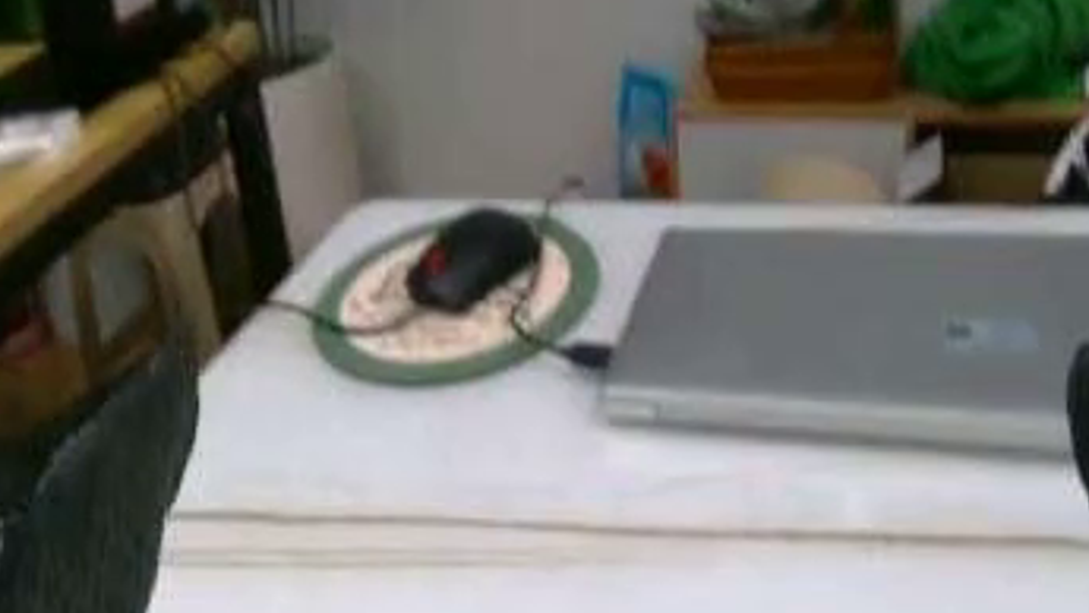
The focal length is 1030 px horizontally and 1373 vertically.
[request] Tell me how far into the scene the silver laptop near (774, 333) sits, measured from the camera. Report lengths in cm. Just the number.
[reply] 64.2
[request] camera to the black mouse near (481, 248) distance pls
Report lengths in cm. Just the number.
[reply] 78.5
[request] What distance is there between the black mouse near (481, 248) and the silver laptop near (774, 333), in cm? Just the number.
[reply] 24.3
